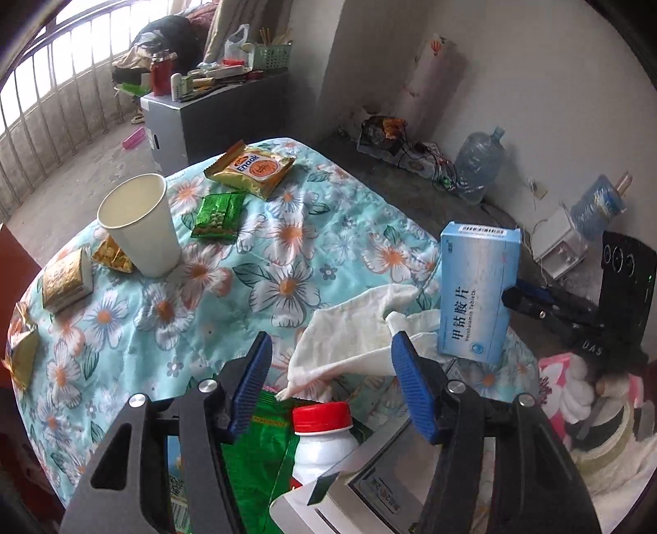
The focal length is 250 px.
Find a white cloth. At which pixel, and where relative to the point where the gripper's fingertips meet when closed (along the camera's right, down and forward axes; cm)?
(357,333), offset (2.6, 1.6, 9.2)

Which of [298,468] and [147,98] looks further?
[147,98]

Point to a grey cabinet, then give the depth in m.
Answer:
(205, 111), 0.639 m

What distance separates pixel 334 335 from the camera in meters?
0.215

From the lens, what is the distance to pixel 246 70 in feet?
2.319

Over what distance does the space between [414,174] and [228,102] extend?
997 mm

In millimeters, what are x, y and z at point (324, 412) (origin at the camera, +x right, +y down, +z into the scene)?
(-3, 84, 141)

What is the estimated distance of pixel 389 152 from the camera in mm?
1155

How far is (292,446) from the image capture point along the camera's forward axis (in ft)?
0.487

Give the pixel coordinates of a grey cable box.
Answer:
[370, 493]

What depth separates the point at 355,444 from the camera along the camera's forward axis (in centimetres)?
13.5

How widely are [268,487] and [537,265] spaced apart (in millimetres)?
1696

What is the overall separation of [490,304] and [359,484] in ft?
0.570

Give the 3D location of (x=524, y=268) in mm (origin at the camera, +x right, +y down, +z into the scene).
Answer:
(1106, -46, 1111)

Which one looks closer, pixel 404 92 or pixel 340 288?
pixel 340 288

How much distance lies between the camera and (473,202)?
1.260 metres

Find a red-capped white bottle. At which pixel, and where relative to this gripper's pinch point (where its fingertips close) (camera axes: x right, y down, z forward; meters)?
(322, 431), offset (-0.003, 0.060, 0.003)

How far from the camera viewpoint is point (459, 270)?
0.629 ft

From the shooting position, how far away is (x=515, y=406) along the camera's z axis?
0.179 feet

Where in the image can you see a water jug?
(476, 164)

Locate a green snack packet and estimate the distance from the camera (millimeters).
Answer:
(216, 216), 239 millimeters

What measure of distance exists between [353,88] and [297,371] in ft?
4.728

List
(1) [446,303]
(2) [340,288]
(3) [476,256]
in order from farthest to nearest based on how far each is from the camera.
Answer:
(2) [340,288] > (1) [446,303] > (3) [476,256]
